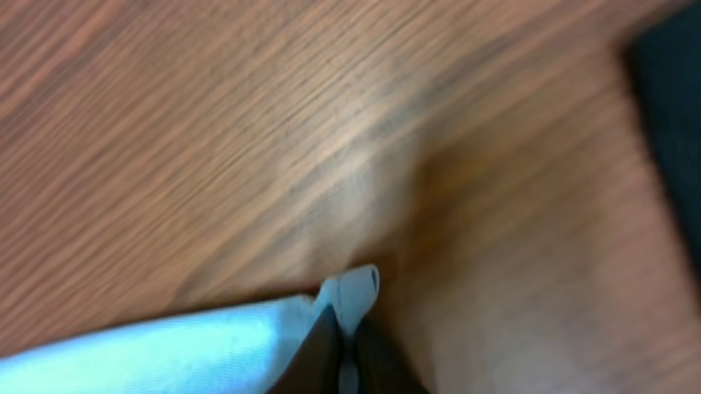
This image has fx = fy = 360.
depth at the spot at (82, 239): 0.132 m
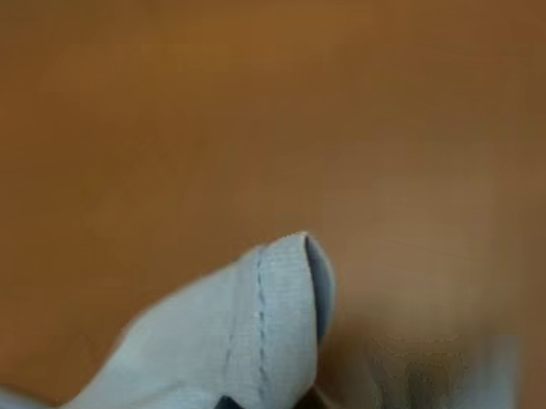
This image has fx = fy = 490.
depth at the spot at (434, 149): 0.239 m
